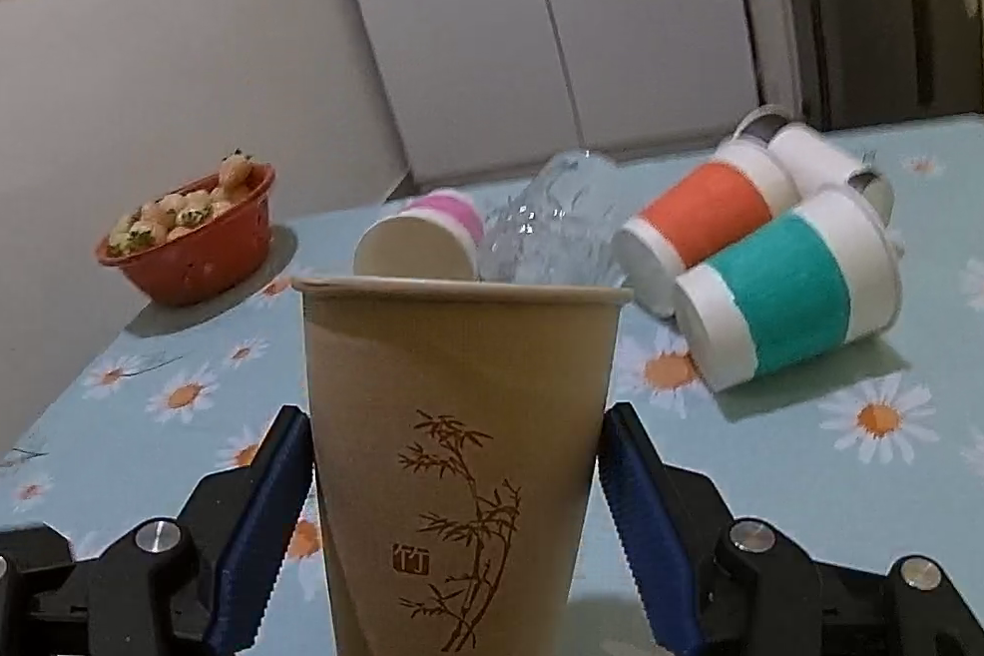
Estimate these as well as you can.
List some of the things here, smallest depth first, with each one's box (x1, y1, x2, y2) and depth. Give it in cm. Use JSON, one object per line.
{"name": "teal striped paper cup", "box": [675, 186, 901, 391], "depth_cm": 21.6}
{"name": "orange striped paper cup", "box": [613, 138, 800, 318], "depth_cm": 28.8}
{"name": "pink striped paper cup", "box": [353, 190, 484, 281], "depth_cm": 34.3}
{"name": "red bowl", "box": [95, 164, 274, 307], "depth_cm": 48.7}

